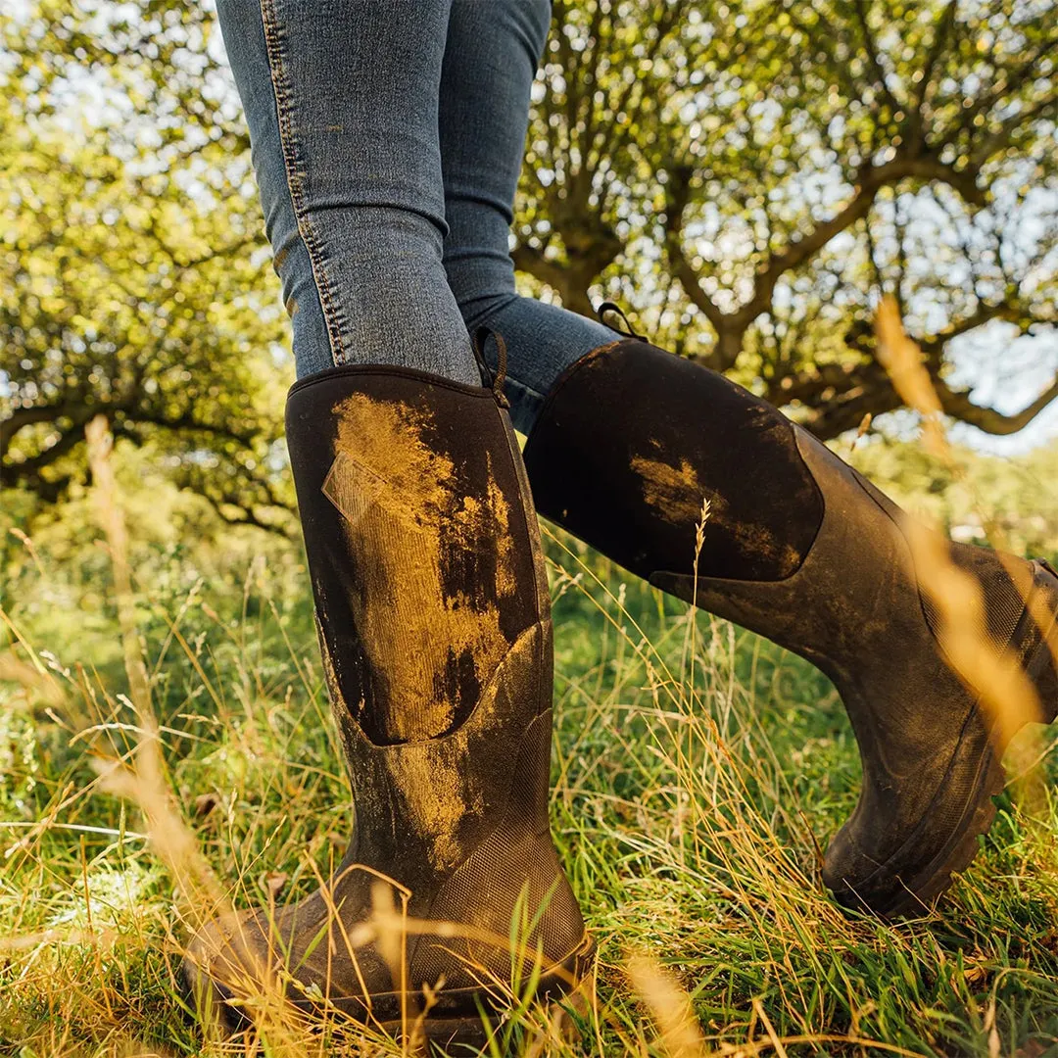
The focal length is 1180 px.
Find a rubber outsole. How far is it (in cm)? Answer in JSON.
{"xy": [431, 1030], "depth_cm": 68.2}
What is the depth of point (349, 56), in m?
0.714
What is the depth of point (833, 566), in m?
0.771
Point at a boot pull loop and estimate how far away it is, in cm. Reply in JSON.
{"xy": [485, 367], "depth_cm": 75.5}
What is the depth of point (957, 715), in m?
0.774
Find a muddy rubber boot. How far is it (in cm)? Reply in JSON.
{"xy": [418, 722], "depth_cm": 69.5}
